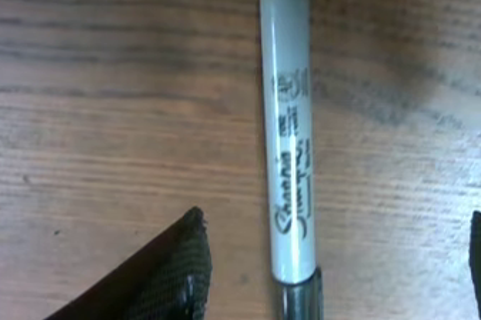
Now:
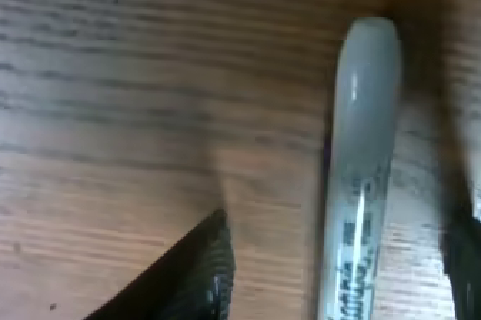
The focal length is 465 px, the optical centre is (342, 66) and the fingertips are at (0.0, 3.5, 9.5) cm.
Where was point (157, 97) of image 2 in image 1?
[132, 36]
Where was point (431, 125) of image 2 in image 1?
[340, 41]
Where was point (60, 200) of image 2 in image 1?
[60, 132]
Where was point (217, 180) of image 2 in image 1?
[183, 104]
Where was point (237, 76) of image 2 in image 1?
[192, 14]
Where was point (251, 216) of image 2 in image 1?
[214, 133]
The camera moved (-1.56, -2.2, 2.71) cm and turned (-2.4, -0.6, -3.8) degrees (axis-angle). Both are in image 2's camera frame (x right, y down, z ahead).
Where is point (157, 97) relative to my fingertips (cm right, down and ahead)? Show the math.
Same point in image 1: (132, 36)
Lens distortion: small
Without the rotation = (132, 36) rotated by (2.4, 0.6, 3.8) degrees = (140, 3)
Disparity in y = 3 - 97 = -94 px
Pixels from centre = 3 - 66 = -63 px
Depth = (focal length · move down - pixels from centre · move ahead) / disparity = (465 · (-2.2) - (-63) · 2.71) / (-94) = (-1023 - (-170.73)) / (-94) = -852.27 / (-94) = 9.1 cm
Right of the camera = (x - centre x) · depth / focal length = (157 - 342) · 9.1 / 465 = -3.6 cm
Down from the camera = (y - centre y) · depth / focal length = (97 - 66) · 9.1 / 465 = 0.6 cm
Offset = (right, down, depth) - fingertips = (-3.6, 0.6, 9.1) - (0.0, 3.5, 9.5) = (-3.6, -2.9, -0.4) cm
Between the fingers? no
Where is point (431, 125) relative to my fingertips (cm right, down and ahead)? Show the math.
Same point in image 1: (340, 41)
Lens distortion: small
Without the rotation = (340, 41) rotated by (2.4, 0.6, 3.8) degrees = (347, 22)
Disparity in y = 22 - 125 = -103 px
Pixels from centre = 22 - 66 = -44 px
Depth = (focal length · move down - pixels from centre · move ahead) / disparity = (465 · (-2.2) - (-44) · 2.71) / (-103) = (-1023 - (-119.24)) / (-103) = -903.76 / (-103) = 8.8 cm
Right of the camera = (x - centre x) · depth / focal length = (431 - 342) · 8.8 / 465 = 1.7 cm
Down from the camera = (y - centre y) · depth / focal length = (125 - 66) · 8.8 / 465 = 1.1 cm
Offset = (right, down, depth) - fingertips = (1.7, 1.1, 8.8) - (0.0, 3.5, 9.5) = (1.7, -2.4, -0.7) cm
Between the fingers? no
